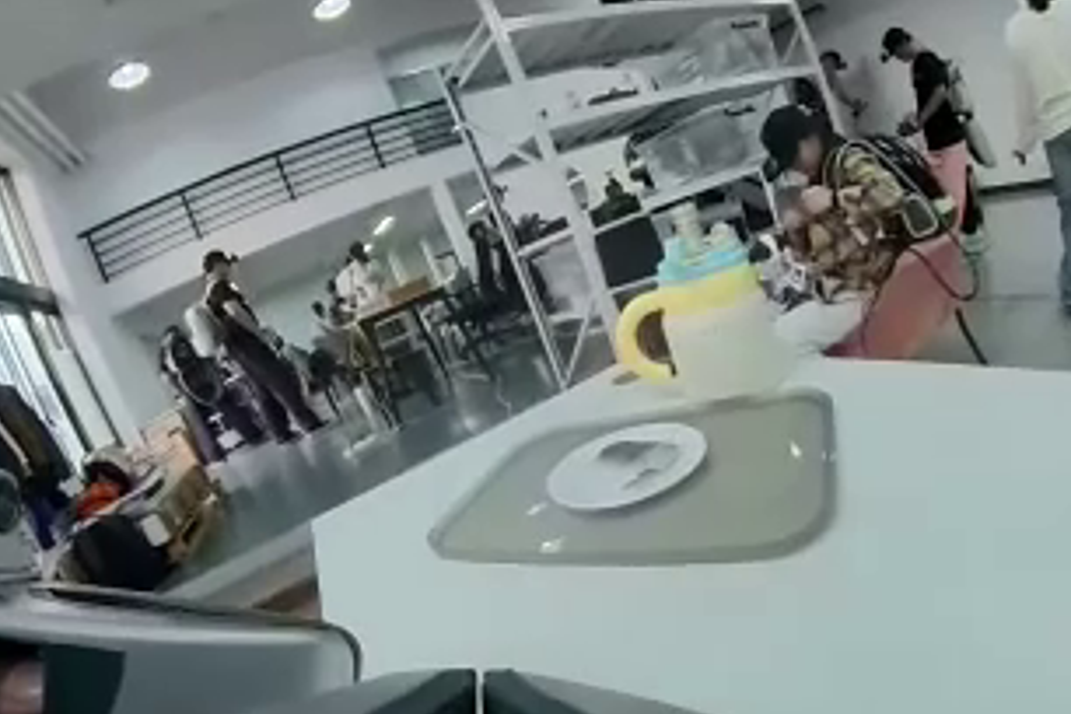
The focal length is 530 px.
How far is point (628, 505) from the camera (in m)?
0.425
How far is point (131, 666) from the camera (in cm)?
9.3
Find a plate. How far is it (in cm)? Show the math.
Location: (628, 467)
Endpoints: (547, 491), (705, 446)
Apparent size = √((705 - 547)² + (491 - 446)²) = 164 px
Physical size ≈ 15.2 cm
Depth = focal length × physical size / apparent size = 530 × 15.2 / 164 = 49.1 cm
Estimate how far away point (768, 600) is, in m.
0.270
